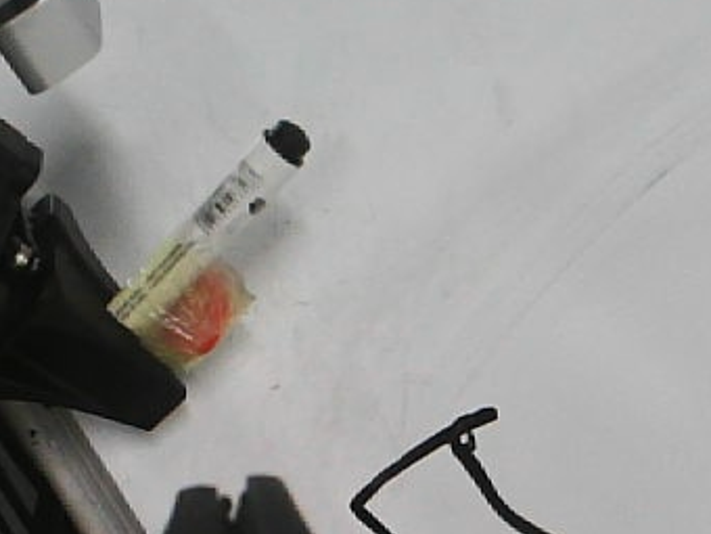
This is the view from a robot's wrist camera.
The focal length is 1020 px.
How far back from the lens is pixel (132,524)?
35 cm
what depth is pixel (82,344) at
31 cm
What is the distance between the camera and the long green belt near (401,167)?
No long green belt in view, so I can't say.
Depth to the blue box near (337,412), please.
No blue box in view, so I can't say.
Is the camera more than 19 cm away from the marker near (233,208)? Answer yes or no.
Yes
